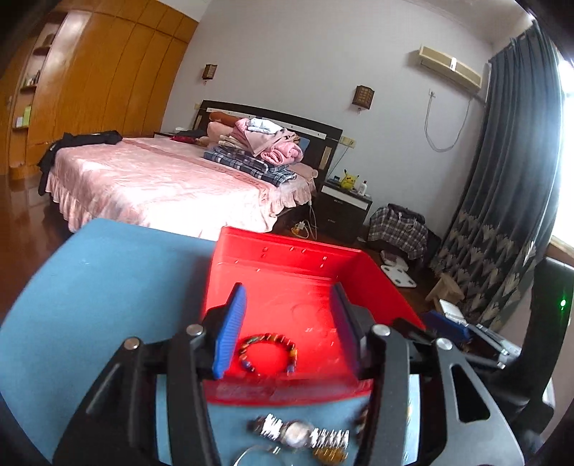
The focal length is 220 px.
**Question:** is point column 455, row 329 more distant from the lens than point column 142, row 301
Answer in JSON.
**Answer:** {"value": false}

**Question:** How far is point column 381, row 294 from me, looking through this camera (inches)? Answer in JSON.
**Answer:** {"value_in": 12.0}

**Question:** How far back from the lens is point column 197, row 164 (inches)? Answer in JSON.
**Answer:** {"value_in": 44.7}

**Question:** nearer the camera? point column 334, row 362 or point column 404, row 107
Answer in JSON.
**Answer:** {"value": "point column 334, row 362"}

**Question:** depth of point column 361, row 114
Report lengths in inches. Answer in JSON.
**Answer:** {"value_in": 79.1}

